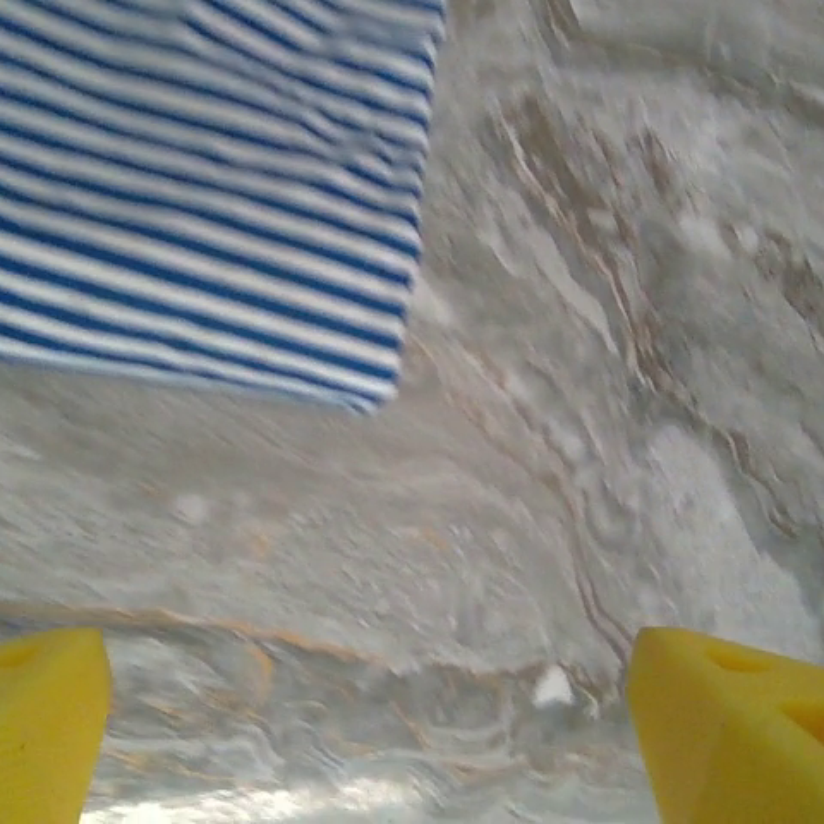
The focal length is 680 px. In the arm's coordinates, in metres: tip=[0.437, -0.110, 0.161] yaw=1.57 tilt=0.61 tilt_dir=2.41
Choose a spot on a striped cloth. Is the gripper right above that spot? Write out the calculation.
Striped cloth: at (162, 189)
Going straight down, the gripper lands at: (184, 518)
Offset right in the image ≈ -0.012 m
Offset up in the image ≈ 0.096 m
Image right, in the arm's axes = (cos(yaw), sin(yaw)) = (cos(1.57), sin(1.57)) = (0.001, 1.000)
Image up, in the arm's axes = (-sin(yaw), cos(yaw)) = (-1.000, 0.001)
Move = offset right × image right + offset up × image up = -0.012 × (0.001, 1.000) + 0.096 × (-1.000, 0.001) = (-0.096, -0.012) m
Target = tip + move = (0.437, -0.110) + (-0.096, -0.012) = (0.341, -0.122) m
Distance to move = √((-0.096)² + (-0.012)²) = 0.097 m
Lined up (within 0.02 m)? 0.097 ≥ 0.02, so no
